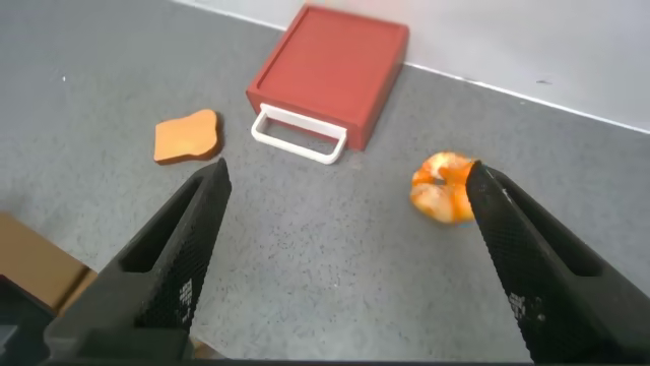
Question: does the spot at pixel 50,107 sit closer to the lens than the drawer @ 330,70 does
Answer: No.

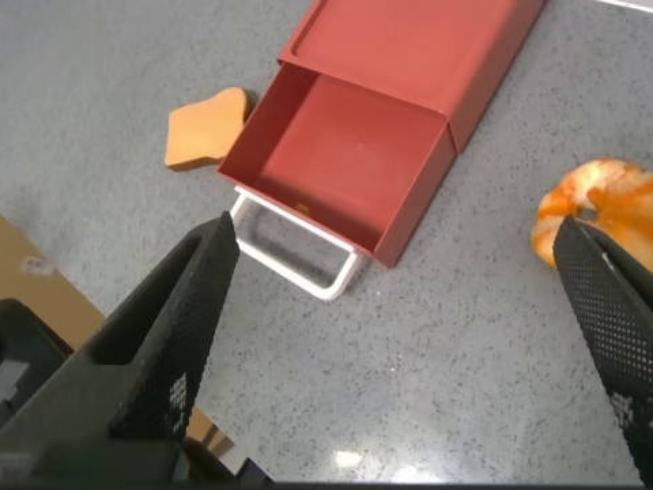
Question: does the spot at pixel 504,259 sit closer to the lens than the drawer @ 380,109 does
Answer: Yes.

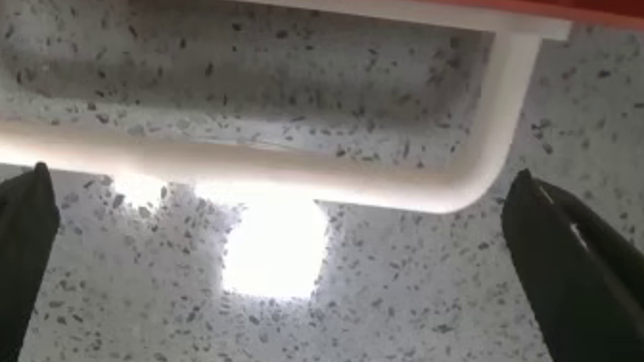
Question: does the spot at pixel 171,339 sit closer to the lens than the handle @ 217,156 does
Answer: No.

